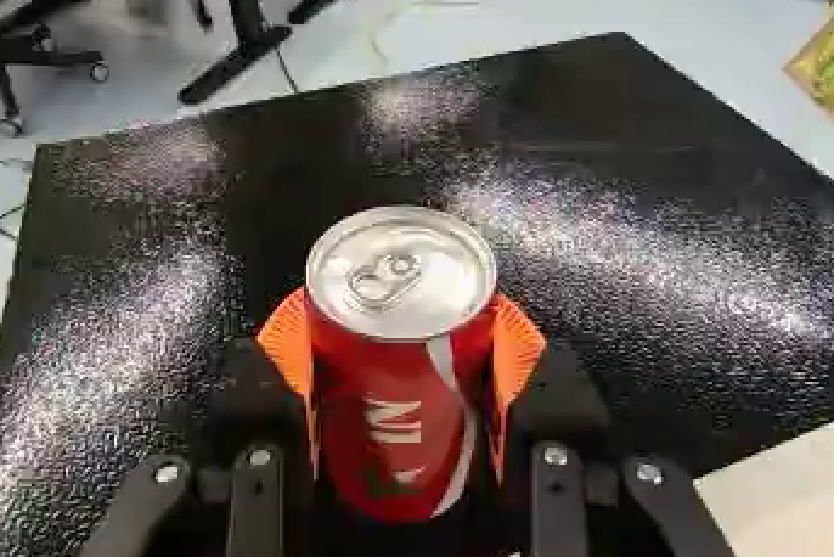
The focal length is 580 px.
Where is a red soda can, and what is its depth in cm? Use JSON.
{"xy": [399, 276], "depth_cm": 16.4}
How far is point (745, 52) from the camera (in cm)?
214.8
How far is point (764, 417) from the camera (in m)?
0.24
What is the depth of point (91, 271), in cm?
30.6
